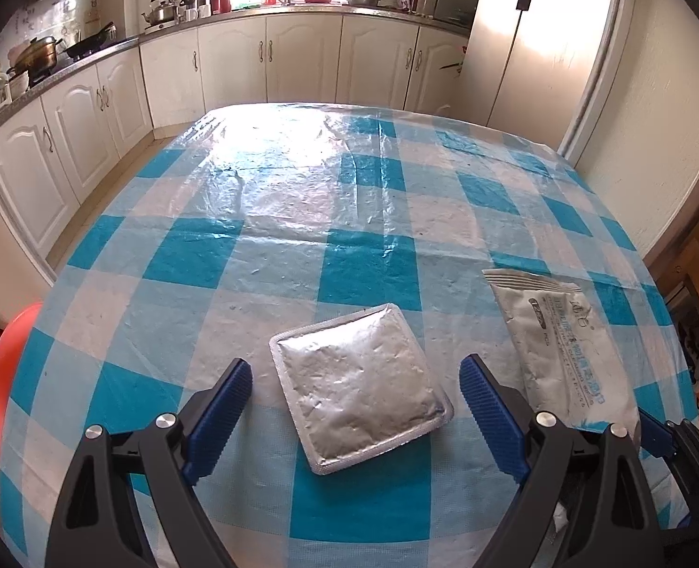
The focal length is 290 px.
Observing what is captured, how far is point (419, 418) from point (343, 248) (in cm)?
10.6

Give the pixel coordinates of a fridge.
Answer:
(547, 50)

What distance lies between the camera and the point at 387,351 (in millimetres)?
122

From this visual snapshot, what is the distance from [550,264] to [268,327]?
208 mm

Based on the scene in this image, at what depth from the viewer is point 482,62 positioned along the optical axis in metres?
0.780

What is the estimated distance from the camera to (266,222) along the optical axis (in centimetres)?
18.2

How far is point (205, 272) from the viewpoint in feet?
0.498

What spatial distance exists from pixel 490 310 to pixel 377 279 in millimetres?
69

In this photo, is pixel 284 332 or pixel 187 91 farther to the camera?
pixel 187 91

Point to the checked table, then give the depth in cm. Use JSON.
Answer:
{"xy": [283, 238], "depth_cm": 17.4}

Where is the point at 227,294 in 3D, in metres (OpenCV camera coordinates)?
(-0.065, 0.006, 0.145)

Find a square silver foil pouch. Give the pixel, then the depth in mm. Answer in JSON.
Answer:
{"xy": [359, 391], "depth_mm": 110}

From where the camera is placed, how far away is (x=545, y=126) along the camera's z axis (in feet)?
1.736

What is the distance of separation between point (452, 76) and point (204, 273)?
5.730 ft

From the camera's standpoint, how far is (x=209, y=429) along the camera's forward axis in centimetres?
7.3

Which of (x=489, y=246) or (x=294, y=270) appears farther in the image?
(x=489, y=246)

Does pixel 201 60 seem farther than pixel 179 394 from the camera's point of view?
Yes

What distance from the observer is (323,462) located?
0.092 m

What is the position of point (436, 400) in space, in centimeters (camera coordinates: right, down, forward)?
(3.6, 4.9, 10.9)

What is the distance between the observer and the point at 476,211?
0.216 metres
